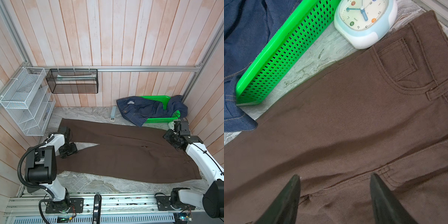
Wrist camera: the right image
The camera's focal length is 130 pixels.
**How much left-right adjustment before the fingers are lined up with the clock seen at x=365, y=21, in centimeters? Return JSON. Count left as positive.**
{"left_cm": -5.7}

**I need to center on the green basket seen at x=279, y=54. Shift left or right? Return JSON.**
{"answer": "left"}

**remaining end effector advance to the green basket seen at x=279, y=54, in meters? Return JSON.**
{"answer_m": 0.186}

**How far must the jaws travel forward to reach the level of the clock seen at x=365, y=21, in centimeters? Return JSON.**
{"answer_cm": 19.2}

